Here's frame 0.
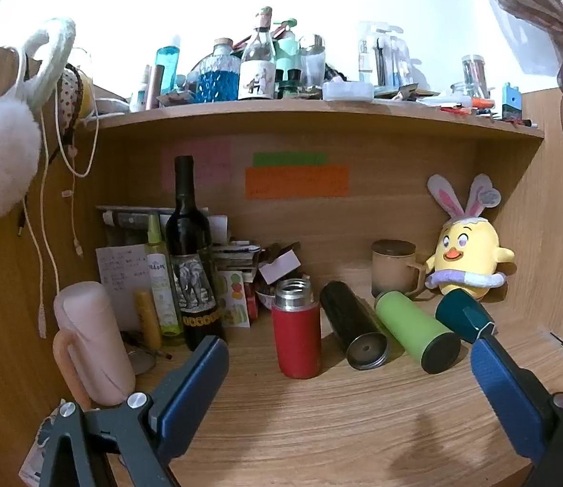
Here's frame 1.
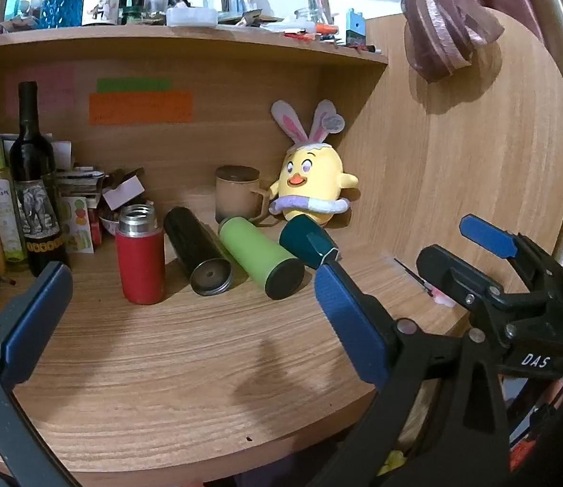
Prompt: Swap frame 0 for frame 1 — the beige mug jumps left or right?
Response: left

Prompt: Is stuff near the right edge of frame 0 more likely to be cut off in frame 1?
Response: no

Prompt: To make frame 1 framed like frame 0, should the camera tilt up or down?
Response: up

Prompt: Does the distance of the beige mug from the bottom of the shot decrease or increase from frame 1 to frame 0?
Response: decrease

